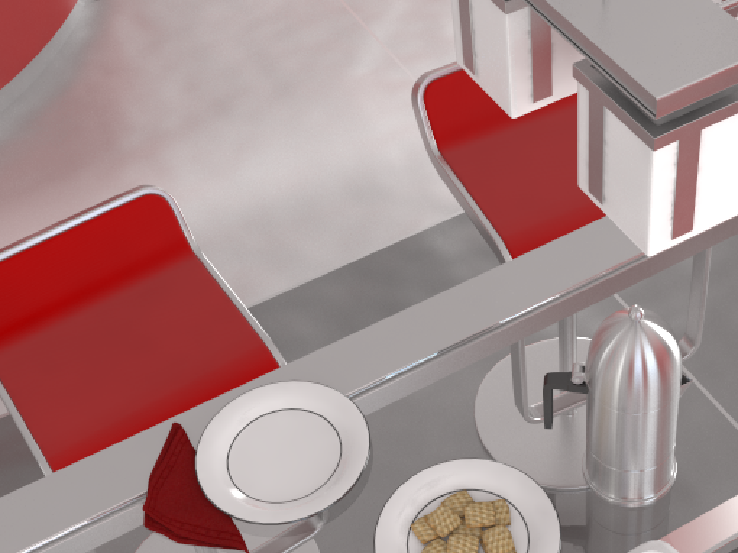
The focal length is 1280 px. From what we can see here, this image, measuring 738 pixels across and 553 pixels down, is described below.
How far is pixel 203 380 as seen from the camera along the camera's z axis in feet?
6.72

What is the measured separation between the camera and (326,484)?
1556 mm

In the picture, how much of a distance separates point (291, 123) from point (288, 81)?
0.19 metres

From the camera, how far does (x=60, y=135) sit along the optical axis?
3.72m

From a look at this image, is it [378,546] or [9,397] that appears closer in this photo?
[378,546]

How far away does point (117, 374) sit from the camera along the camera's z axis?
2.07m

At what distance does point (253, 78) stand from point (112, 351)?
183 cm

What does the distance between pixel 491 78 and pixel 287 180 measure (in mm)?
2395

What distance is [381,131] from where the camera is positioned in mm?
3575

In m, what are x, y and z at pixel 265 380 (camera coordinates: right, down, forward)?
(-0.13, 0.13, 1.69)

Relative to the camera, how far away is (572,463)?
1535 mm

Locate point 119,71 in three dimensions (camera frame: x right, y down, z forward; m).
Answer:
(-0.74, -0.61, 3.90)

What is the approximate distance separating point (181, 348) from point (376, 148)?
154 cm

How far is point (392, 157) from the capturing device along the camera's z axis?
3.49 metres

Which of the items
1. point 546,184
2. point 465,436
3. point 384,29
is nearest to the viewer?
point 465,436

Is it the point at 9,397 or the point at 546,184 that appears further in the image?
the point at 546,184

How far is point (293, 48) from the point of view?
3.89m

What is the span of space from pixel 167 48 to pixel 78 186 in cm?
62

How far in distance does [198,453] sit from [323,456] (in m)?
0.15

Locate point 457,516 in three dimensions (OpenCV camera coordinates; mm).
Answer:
(104, 279, 1491)

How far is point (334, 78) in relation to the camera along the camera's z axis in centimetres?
376

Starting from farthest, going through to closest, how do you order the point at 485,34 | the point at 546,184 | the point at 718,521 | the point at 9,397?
1. the point at 546,184
2. the point at 9,397
3. the point at 718,521
4. the point at 485,34

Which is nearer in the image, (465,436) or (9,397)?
(465,436)
